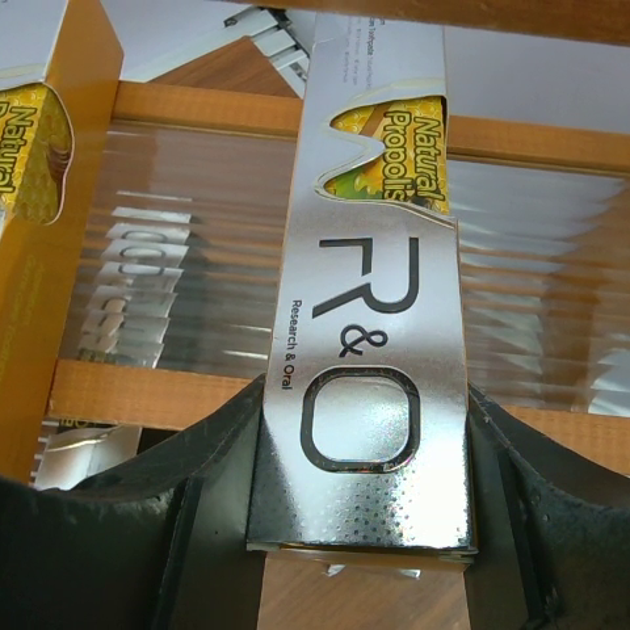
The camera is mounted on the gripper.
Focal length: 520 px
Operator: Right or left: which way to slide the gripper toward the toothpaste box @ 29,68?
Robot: left
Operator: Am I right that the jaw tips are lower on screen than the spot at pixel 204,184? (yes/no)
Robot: yes
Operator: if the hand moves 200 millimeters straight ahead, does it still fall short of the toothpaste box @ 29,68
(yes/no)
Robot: no
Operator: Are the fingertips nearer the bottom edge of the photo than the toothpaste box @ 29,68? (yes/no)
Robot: yes
